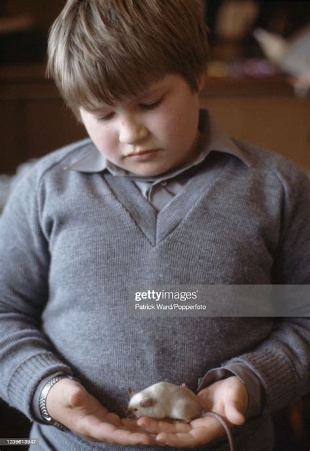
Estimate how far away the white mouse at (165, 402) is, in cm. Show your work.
Opposite edges: (128, 404), (204, 409)
Actual size ~ 8.4 cm
Size in pixels = sqrt((204 - 128)**2 + (409 - 404)**2) = 76 px
Focal length ~ 460 px
Depth = focal length * actual size / size in pixels = 460 * 8.4 / 76 = 50.8 cm
